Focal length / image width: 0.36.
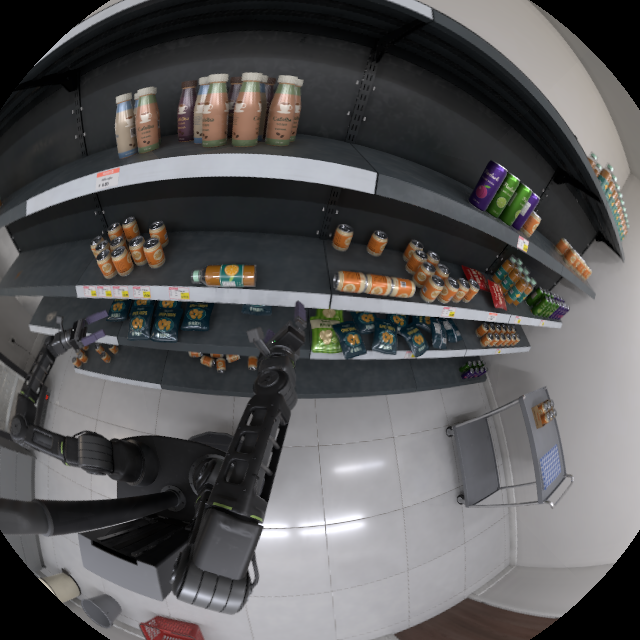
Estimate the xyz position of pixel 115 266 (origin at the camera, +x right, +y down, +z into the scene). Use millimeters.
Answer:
(-697, -182, 553)

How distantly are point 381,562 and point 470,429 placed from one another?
4.347ft

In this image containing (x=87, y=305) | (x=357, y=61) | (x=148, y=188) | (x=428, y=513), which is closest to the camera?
(x=357, y=61)

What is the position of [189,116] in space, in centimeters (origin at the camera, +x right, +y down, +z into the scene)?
(-31.2, -48.6, 33.3)

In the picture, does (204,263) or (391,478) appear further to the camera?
(391,478)

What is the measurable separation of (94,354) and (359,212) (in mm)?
2229

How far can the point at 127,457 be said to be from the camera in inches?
16.24

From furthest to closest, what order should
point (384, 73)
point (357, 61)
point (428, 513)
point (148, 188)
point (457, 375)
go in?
point (457, 375), point (428, 513), point (148, 188), point (384, 73), point (357, 61)

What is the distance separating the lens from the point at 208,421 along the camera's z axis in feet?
4.577

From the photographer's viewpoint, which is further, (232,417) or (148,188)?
(232,417)

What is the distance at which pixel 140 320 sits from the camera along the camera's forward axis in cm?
87.0

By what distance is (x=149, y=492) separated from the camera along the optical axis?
43.9 cm

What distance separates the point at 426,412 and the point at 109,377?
266.4 centimetres

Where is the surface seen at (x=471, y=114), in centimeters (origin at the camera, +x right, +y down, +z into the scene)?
(51.8, -70.2, 43.7)

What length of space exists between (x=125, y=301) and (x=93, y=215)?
0.491 meters

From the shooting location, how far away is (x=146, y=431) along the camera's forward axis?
120.9 cm

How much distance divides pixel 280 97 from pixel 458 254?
3.432 feet

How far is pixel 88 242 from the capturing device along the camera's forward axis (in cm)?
64.9

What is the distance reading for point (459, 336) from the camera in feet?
4.139

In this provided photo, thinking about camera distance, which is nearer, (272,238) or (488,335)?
(272,238)

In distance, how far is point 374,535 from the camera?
110.1 cm

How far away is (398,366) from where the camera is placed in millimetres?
1844

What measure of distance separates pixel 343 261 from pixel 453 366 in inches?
70.23
